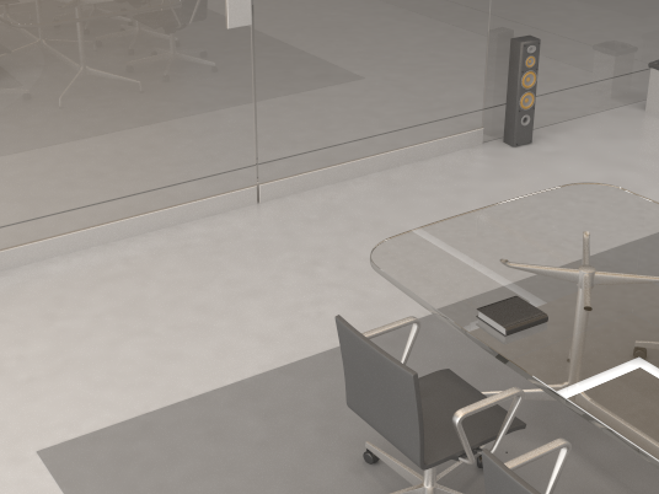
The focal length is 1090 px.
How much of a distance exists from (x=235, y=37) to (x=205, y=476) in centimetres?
265

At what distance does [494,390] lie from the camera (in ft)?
15.3

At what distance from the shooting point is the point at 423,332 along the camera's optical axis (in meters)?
5.08

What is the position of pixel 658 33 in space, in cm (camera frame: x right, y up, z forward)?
(233, 151, 780)

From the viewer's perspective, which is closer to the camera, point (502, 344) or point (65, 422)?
point (502, 344)

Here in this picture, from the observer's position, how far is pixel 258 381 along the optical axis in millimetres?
4713

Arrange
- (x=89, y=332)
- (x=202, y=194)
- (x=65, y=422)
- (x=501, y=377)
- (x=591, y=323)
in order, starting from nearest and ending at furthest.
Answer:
(x=591, y=323), (x=65, y=422), (x=501, y=377), (x=89, y=332), (x=202, y=194)

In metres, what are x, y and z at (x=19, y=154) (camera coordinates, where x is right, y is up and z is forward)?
(-1.57, 0.47, 5.43)

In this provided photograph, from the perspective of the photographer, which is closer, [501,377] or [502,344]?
[502,344]

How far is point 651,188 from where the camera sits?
259 inches

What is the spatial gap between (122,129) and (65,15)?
697 mm

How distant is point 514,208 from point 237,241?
1854 millimetres

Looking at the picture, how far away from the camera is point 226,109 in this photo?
237 inches

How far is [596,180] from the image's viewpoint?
669 centimetres

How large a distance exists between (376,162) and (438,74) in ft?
2.20

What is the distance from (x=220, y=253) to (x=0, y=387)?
1524 mm

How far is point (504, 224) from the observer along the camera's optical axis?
14.6 ft

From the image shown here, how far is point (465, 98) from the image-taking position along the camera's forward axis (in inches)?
275

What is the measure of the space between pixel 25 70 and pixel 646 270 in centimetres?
307

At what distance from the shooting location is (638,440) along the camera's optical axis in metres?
3.17

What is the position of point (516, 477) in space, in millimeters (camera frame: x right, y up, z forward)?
(489, -602, 2900)

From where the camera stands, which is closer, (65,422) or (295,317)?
(65,422)

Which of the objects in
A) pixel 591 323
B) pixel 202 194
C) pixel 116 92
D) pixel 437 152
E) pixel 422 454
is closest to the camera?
pixel 422 454
